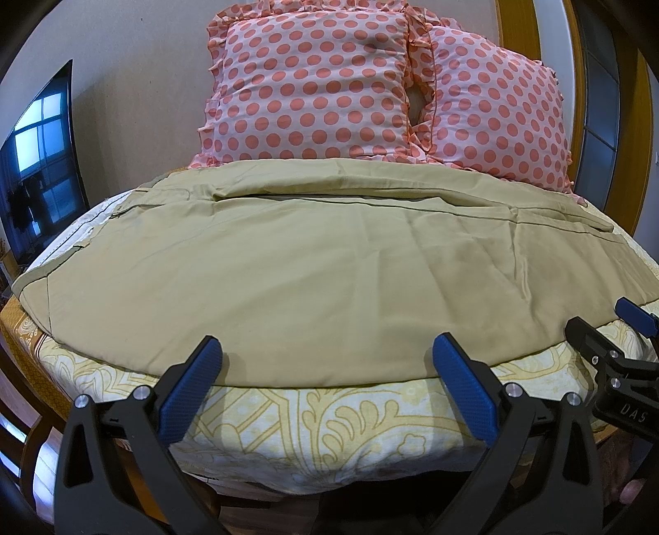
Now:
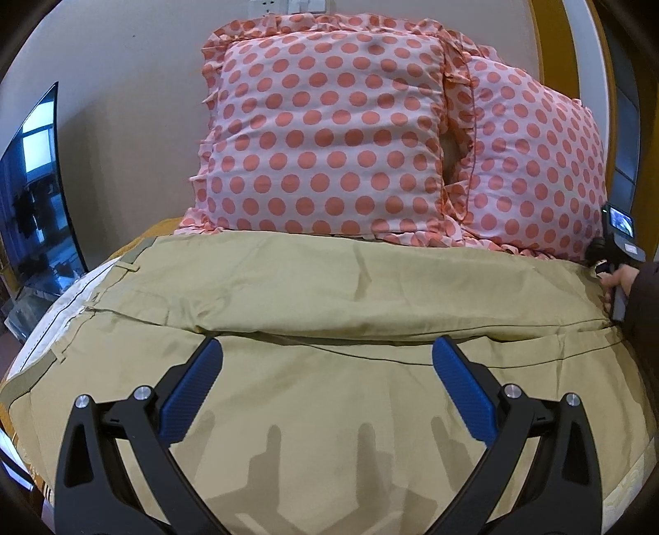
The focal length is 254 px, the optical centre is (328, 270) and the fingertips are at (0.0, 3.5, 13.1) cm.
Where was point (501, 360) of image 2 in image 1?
[456, 211]
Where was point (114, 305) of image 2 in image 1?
[140, 202]
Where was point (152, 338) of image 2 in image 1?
[176, 207]
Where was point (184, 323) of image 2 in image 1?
[203, 197]
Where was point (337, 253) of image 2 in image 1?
[321, 163]
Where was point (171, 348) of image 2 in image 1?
[192, 210]
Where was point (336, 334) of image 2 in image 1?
[320, 188]
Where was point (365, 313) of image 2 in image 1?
[341, 176]
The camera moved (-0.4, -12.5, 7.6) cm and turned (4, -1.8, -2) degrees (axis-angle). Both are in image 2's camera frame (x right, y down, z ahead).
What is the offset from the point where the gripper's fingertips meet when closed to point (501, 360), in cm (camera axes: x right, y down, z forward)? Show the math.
Same point in image 1: (456, 211)
Lens distortion: too large to triangulate
Depth by eye ~ 17.7 cm
Right of the camera ~ 15.4 cm
Down from the camera ~ 8.1 cm
Offset = (right, down, depth) - fingertips = (15.4, 8.1, 17.7) - (0.0, 3.5, 13.1) = (15.4, 4.6, 4.6) cm
Would closing now pinch that exact spot? no
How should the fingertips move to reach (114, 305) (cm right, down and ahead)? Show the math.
Same point in image 1: (140, 202)
Lens distortion: too large to triangulate
Depth by eye ~ 21.5 cm
Right of the camera ~ -24.9 cm
Down from the camera ~ 4.1 cm
Offset = (right, down, depth) - fingertips = (-24.9, 4.1, 21.5) - (0.0, 3.5, 13.1) = (-24.9, 0.6, 8.4) cm
Would closing now pinch that exact spot? no
